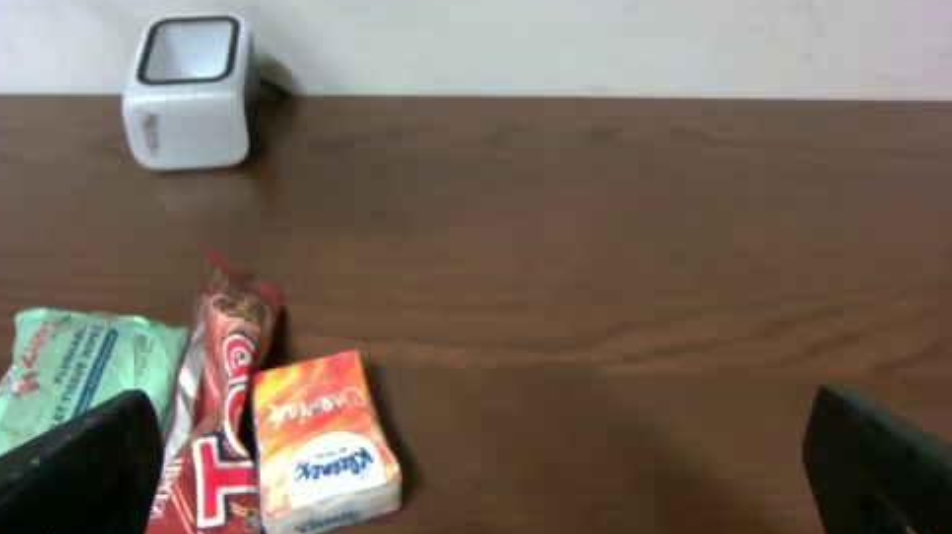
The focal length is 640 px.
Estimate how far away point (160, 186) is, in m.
0.472
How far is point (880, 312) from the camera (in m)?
0.349
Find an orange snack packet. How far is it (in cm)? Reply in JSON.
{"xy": [330, 473], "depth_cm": 23.8}
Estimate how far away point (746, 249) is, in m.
0.398
